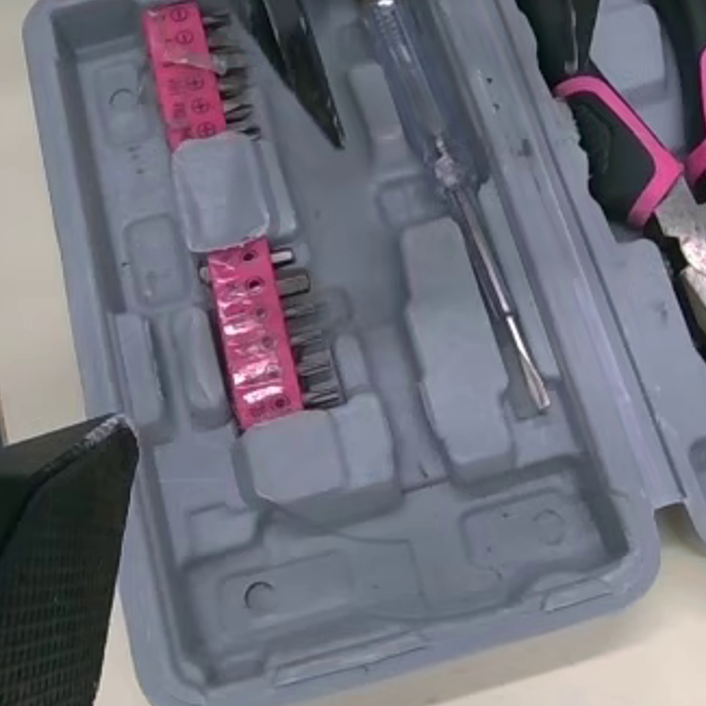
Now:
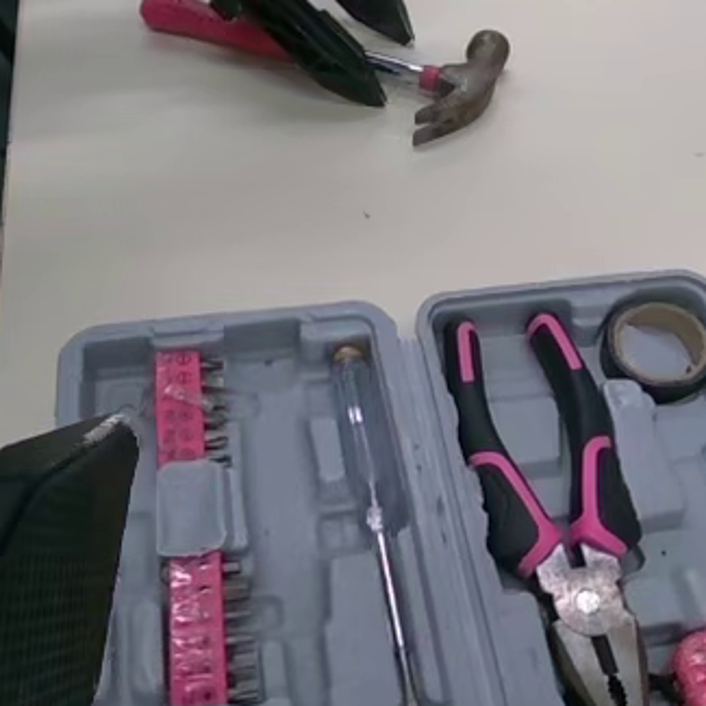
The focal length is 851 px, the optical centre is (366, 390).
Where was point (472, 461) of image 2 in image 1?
[560, 92]
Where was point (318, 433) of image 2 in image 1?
[361, 85]
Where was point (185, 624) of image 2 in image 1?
[239, 327]
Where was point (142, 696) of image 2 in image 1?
[202, 413]
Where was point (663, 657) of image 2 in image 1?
out of view
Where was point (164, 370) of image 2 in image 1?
[157, 31]
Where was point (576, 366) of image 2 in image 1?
out of view
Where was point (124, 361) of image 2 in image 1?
[108, 33]
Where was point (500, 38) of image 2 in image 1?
out of view
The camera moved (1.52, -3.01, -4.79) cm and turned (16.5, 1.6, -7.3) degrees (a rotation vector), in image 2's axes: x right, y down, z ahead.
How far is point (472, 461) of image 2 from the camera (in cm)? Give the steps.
Same point in image 1: (560, 92)
Lens distortion: small
Corrected for the turn = (560, 92) rotated by (-16.5, -1.6, 7.3) degrees = (545, 372)
Parallax in y = 372 - 461 = -89 px
Pixels from centre = 372 - 390 = -18 px
Depth = (focal length * move down - pixels from centre * move ahead) / parallax = (851 * (-3.01) - (-18) * (-4.79)) / (-89) = (-2561.51 - 86.22) / (-89) = -2647.73 / (-89) = 29.7 cm
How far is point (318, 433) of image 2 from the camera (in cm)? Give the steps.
Same point in image 1: (361, 85)
Lens distortion: small
Corrected for the turn = (361, 85) rotated by (-16.5, -1.6, 7.3) degrees = (360, 342)
Parallax in y = 342 - 433 = -91 px
Pixels from centre = 342 - 390 = -48 px
Depth = (focal length * move down - pixels from centre * move ahead) / parallax = (851 * (-3.01) - (-48) * (-4.79)) / (-91) = (-2561.51 - 229.92) / (-91) = -2791.43 / (-91) = 30.7 cm
